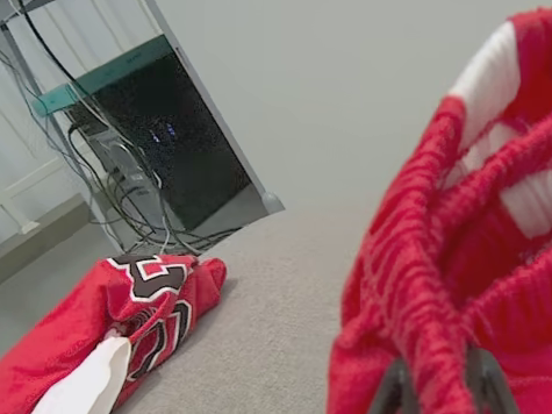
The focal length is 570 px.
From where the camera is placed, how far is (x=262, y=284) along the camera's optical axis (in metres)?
0.439

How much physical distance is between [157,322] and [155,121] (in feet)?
4.965

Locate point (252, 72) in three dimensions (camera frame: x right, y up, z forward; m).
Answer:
(-0.028, 0.193, 0.934)

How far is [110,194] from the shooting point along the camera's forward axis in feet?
6.541

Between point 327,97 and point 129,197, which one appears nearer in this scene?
point 327,97

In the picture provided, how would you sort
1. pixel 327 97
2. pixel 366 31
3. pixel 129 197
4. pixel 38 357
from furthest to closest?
pixel 129 197
pixel 327 97
pixel 366 31
pixel 38 357

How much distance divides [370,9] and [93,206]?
143.9 cm

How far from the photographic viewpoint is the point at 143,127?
182.8cm

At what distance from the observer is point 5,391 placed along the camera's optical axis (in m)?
0.394

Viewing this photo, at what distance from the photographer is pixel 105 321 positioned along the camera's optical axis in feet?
1.338

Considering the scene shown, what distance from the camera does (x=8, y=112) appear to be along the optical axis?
2.563m

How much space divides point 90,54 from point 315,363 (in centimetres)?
253.1

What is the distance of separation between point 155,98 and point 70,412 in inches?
61.59

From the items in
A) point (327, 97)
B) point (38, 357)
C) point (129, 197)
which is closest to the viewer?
point (38, 357)

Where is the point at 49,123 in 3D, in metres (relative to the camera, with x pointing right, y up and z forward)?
(-0.576, 0.203, 1.784)

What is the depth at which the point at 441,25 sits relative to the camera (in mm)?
664

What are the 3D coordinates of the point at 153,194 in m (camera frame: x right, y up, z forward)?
(-0.343, 0.025, 1.867)

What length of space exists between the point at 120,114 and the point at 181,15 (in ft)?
2.832

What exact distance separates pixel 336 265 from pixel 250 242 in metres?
0.155

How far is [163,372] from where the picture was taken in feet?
1.260

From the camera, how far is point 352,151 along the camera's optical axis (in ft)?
2.873

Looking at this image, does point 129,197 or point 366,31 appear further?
point 129,197
